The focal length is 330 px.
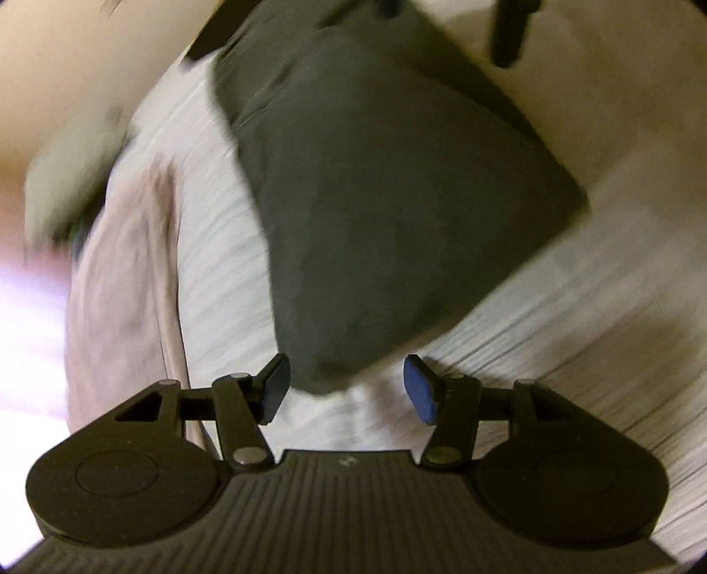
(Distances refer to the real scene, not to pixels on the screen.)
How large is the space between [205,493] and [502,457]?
0.063m

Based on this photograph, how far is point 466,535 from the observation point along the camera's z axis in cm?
4.3

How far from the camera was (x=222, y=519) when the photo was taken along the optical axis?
0.153 feet

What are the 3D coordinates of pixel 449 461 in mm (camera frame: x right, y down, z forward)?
(22, 37, 65)

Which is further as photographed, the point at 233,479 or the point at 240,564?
the point at 233,479

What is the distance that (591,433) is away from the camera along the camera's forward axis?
0.200 feet

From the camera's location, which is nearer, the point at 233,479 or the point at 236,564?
the point at 236,564

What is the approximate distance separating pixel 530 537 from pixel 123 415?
0.344 feet

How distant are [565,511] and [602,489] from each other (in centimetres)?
1.2

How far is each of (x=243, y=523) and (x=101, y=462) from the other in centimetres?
3.8

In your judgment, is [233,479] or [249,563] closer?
[249,563]

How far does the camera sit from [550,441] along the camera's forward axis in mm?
62

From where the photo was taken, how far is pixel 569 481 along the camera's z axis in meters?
0.049

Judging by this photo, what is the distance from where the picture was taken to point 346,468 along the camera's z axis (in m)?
0.063

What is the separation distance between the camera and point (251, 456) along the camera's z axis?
6.6 centimetres

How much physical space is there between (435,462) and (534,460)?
2.3 centimetres

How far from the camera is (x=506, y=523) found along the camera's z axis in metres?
0.044

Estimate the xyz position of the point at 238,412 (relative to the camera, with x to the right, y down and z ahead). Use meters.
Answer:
(-0.031, 0.032, 0.084)

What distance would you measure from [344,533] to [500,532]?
0.028m

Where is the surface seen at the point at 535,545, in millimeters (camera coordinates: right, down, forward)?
(32, 43, 37)

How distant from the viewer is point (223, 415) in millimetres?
82
